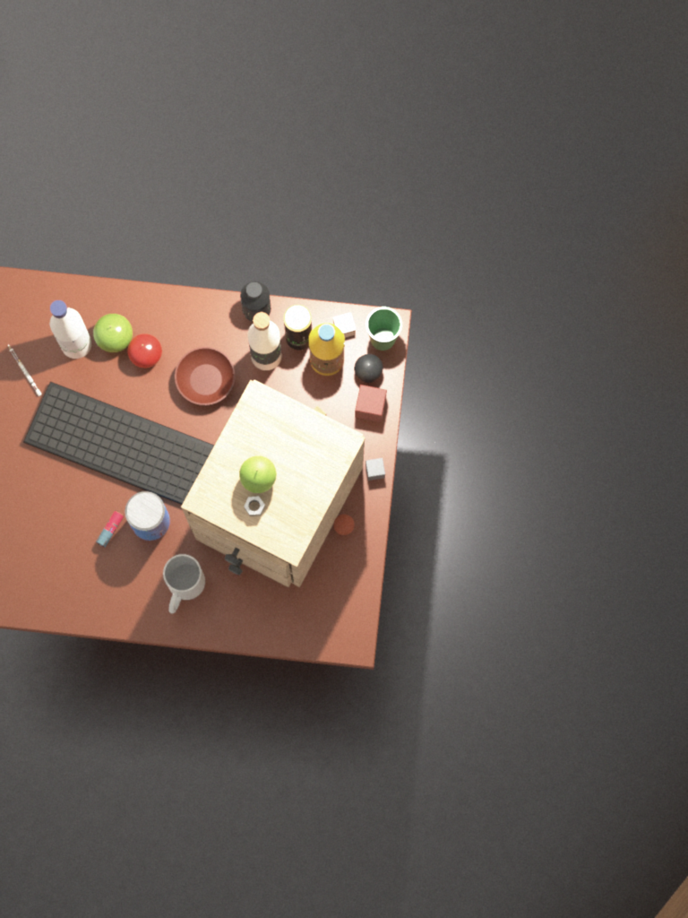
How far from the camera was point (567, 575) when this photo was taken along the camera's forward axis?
421.2 centimetres

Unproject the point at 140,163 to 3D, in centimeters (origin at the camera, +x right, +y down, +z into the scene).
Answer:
(-50.6, -73.3, 443.8)

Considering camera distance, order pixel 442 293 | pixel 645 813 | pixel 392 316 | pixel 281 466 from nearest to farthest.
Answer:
pixel 281 466 → pixel 392 316 → pixel 645 813 → pixel 442 293

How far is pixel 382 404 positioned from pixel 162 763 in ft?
3.827

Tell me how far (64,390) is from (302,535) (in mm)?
612

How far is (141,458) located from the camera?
3435 mm

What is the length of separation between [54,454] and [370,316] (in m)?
0.663

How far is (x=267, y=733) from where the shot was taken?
412.7cm

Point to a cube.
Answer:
(345, 324)

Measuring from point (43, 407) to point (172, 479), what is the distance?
28.9 centimetres

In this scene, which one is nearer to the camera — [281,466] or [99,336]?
[281,466]

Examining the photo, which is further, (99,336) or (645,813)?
(645,813)

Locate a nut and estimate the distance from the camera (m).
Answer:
(250, 501), 3.174 m

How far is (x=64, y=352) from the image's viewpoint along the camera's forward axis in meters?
3.490

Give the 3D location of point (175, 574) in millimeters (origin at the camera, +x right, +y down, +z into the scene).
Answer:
(-321, 219, 3398)

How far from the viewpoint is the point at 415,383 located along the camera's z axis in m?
4.315

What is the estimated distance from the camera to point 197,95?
447.9 centimetres

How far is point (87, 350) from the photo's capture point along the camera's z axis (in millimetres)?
3483

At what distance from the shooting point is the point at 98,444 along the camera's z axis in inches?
135.45
